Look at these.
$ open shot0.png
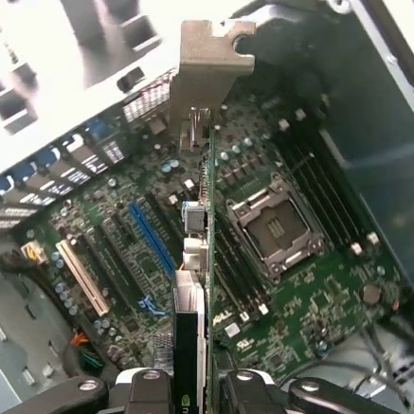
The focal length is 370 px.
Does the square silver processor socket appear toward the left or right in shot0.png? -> Right.
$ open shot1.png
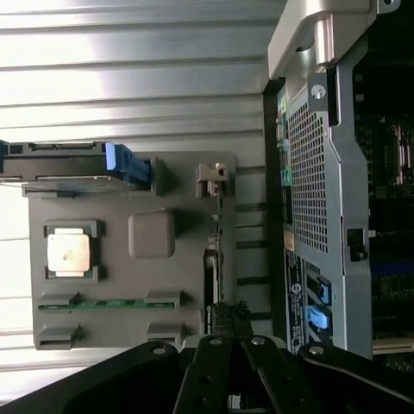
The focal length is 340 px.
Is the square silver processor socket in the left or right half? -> Left.
